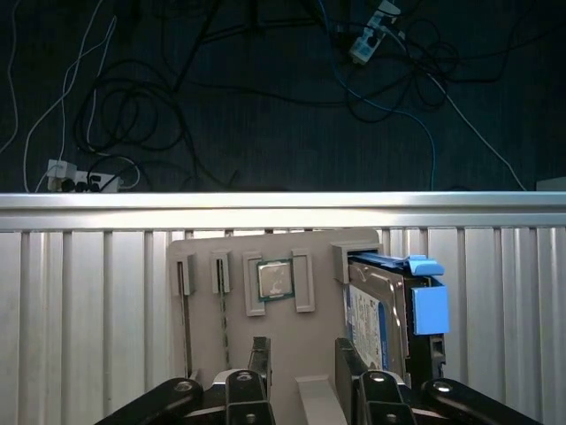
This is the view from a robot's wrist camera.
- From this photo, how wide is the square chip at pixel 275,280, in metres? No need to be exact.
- 0.03 m
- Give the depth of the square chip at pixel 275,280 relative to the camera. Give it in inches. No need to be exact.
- 13 in
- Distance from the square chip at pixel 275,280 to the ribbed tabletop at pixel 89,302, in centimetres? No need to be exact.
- 18 cm
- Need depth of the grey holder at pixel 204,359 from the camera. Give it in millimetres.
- 335 mm
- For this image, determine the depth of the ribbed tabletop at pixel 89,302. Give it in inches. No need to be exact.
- 13 in
